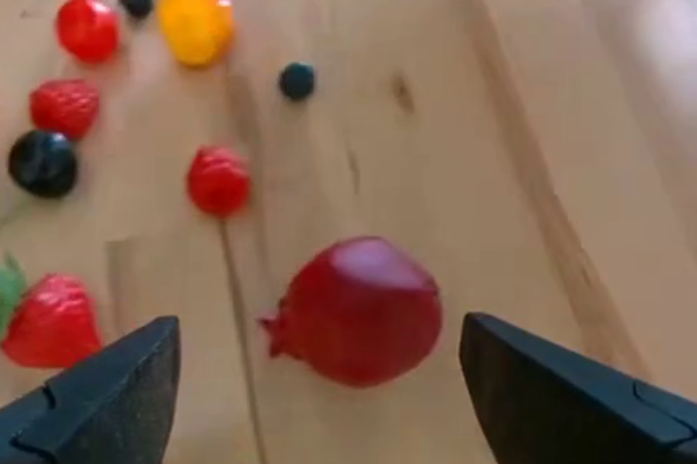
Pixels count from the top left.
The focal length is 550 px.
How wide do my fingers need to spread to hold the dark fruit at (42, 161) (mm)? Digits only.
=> 24
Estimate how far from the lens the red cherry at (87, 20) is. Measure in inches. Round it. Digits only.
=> 8
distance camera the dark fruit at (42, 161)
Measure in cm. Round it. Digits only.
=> 20
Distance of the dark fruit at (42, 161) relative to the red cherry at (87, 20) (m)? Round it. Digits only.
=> 0.06
